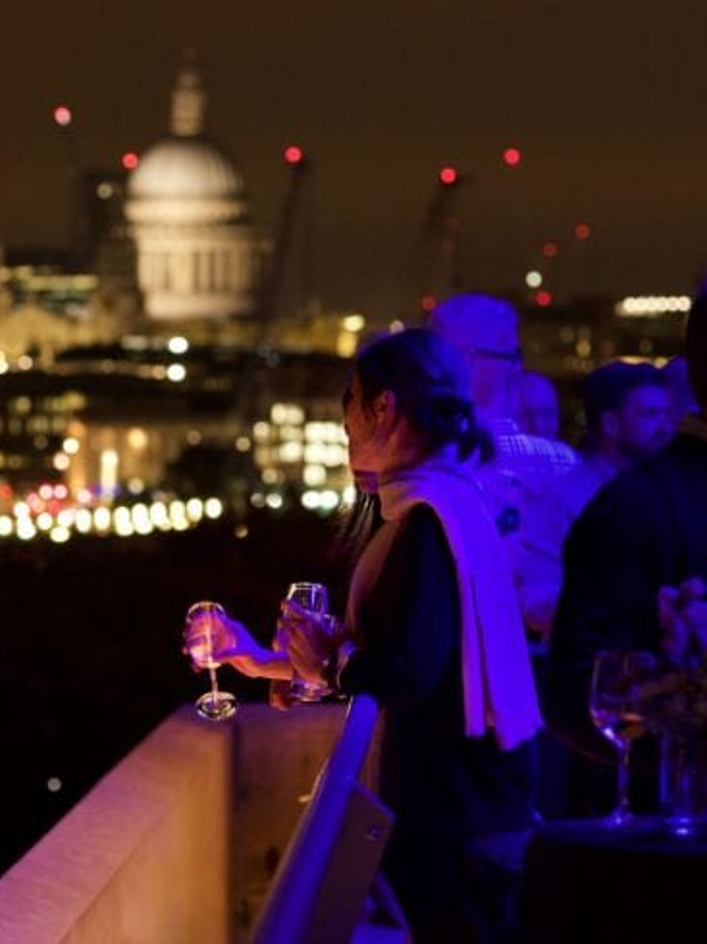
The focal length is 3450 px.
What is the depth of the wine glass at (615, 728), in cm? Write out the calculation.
Edge pixels: (620, 652), (616, 823)
True span ≈ 20.4 cm
Span in pixels = √((620 - 616)² + (823 - 652)²) = 171 px
Distance = focal length · true span / span in pixels = 3450 · 20.4 / 171 = 411.6 cm
